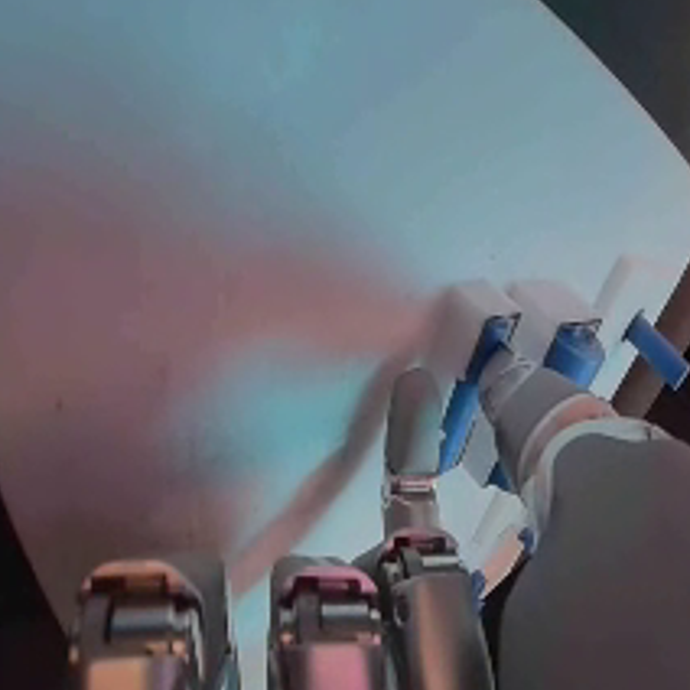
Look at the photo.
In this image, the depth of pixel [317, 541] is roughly 6 inches.
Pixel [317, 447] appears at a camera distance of 5 inches.
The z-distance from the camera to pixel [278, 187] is 3 inches.
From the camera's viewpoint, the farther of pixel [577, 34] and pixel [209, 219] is pixel [577, 34].
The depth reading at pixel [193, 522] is 4 inches.
